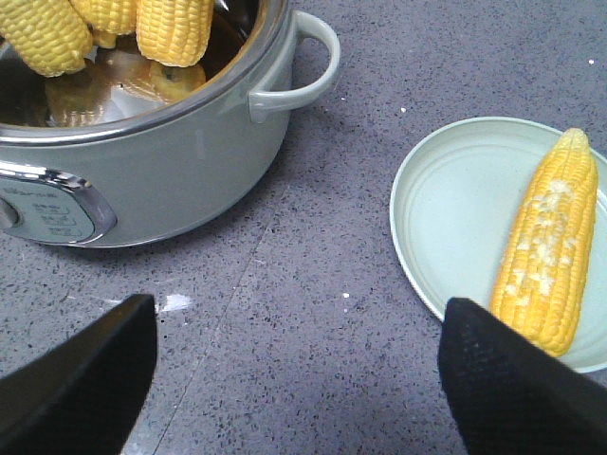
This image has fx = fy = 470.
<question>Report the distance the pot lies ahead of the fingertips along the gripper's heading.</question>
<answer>13.4 cm along the approach axis.</answer>
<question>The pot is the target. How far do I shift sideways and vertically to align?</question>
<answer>8.5 cm to the left and 0.5 cm up in the gripper's own frame.</answer>
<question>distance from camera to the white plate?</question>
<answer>About 37.4 cm.</answer>
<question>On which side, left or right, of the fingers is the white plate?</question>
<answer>From what I can see, right.</answer>
